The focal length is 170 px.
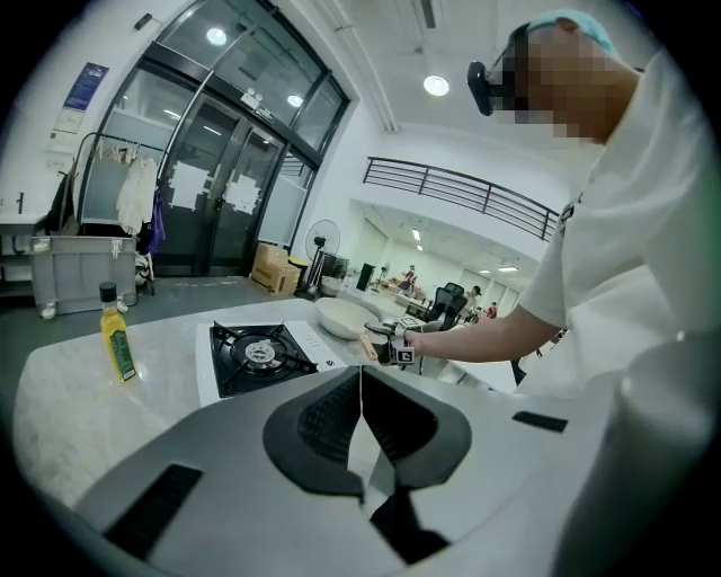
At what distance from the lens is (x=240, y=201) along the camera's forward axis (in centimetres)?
213.6

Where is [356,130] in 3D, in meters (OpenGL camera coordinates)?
(-0.053, 3.671, -3.105)

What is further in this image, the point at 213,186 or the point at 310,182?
the point at 310,182

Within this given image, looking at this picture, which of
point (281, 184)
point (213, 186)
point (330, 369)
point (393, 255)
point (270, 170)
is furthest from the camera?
point (393, 255)

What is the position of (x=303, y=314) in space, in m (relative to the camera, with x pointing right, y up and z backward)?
(-0.258, -0.126, -0.768)

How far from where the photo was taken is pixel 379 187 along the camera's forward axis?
3836 mm

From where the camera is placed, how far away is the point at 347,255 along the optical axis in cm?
508.5

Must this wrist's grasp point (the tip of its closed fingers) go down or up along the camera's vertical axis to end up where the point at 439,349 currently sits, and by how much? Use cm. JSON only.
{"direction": "down", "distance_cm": 12.5}

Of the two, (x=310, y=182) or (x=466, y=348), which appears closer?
(x=466, y=348)

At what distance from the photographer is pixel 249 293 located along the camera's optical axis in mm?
2276

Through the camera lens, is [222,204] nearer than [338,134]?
Yes

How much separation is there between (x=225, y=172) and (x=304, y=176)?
167.8cm

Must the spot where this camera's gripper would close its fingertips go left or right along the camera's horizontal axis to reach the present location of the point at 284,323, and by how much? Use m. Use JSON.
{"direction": "left", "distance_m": 0.235}

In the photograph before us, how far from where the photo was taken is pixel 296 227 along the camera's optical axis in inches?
132.20

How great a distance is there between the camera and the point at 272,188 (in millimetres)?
2462

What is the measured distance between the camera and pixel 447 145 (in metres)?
3.169

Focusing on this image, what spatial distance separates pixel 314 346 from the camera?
0.451 m

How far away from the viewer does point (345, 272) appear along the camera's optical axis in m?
3.965

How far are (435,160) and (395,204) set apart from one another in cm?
153.1

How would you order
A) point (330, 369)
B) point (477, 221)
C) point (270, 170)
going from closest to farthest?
point (330, 369), point (270, 170), point (477, 221)

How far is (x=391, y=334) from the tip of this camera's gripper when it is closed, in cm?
45.5

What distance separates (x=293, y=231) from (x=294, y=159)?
4.730 feet

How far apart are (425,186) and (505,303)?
5.493 m

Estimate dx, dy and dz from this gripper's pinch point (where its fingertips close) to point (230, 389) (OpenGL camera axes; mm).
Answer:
(-226, -119, -112)

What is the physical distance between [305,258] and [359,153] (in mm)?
2966

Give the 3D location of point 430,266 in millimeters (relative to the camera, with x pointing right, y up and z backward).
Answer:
(2534, 759, -5691)

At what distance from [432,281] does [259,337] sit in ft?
19.691
